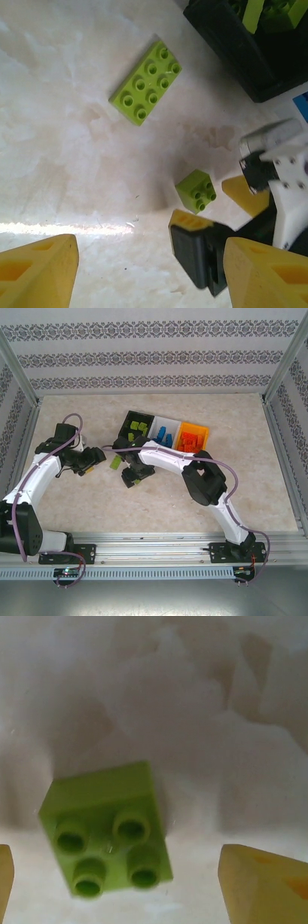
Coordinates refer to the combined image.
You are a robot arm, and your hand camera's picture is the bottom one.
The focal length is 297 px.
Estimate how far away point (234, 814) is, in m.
0.10
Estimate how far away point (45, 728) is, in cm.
9.0
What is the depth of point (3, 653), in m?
0.08
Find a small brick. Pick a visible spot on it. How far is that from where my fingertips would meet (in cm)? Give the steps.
Where the fingertips would meet: at (116, 859), depth ~ 9.3 cm
Small brick: at (108, 827), depth ~ 7.9 cm
Ahead = object depth - fingertip depth = 7.9 - 9.3 = -1.4 cm
Right of the fingertips ~ -0.2 cm
Down from the fingertips ~ -1.4 cm
Straight-line distance = sqrt(ahead**2 + right**2 + down**2) = sqrt((-1.4)**2 + (-0.2)**2 + (-1.4)**2) = 2.0 cm
